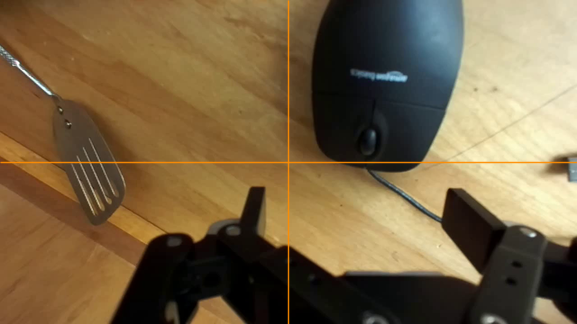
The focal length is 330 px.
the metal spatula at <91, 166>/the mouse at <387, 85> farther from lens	metal spatula
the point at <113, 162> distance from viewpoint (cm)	22.4
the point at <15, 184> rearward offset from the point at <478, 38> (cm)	14.1
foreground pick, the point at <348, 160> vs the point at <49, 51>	point at <348, 160>
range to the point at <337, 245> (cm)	23.2
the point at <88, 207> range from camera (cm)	25.4
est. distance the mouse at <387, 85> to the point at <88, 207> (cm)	23.8
